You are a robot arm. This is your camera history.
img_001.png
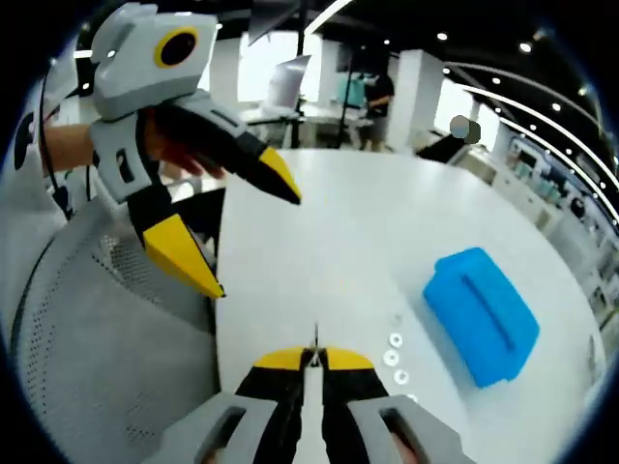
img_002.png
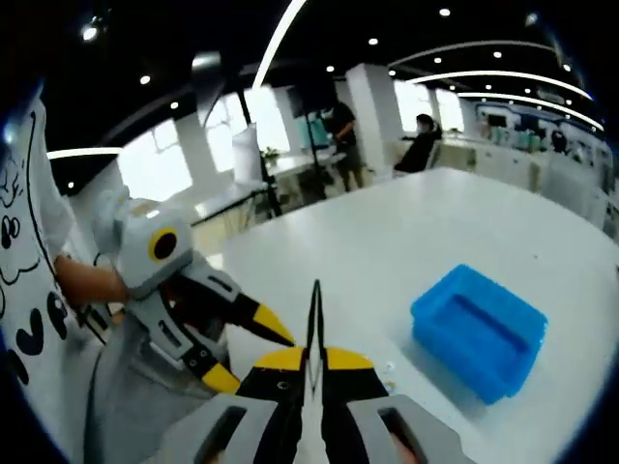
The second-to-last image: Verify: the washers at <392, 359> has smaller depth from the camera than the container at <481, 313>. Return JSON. {"value": true}
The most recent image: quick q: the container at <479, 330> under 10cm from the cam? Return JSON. {"value": false}
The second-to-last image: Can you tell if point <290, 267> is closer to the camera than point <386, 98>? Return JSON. {"value": true}
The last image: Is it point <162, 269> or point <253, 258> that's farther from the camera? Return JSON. {"value": "point <253, 258>"}
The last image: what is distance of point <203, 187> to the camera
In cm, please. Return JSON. {"value_cm": 366.2}
